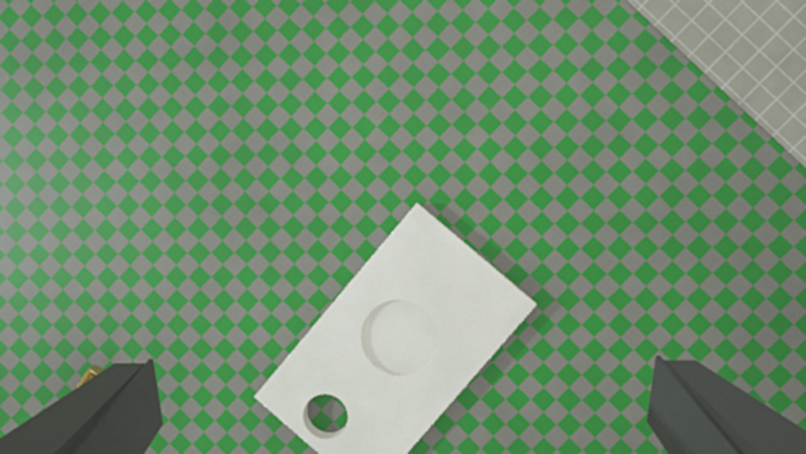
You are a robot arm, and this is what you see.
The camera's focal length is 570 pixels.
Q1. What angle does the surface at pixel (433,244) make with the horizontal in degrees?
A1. 0

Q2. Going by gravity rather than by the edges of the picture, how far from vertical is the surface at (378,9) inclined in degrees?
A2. 90

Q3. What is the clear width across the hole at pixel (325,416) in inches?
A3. 0.9

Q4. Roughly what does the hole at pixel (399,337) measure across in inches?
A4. 1.5

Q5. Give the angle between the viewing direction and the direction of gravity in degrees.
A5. 5

